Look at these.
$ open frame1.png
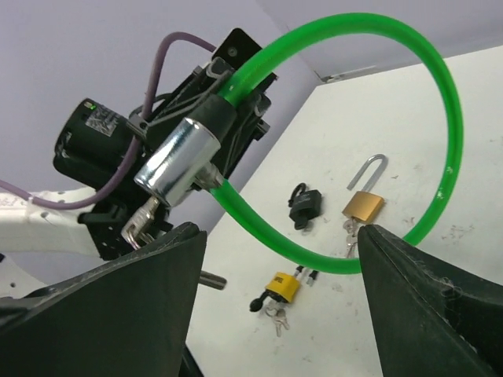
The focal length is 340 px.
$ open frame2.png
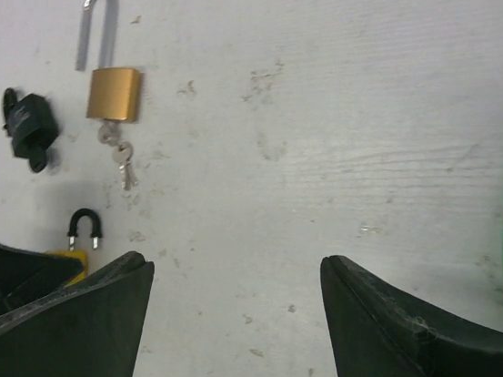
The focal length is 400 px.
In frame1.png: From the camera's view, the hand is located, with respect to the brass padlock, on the left.
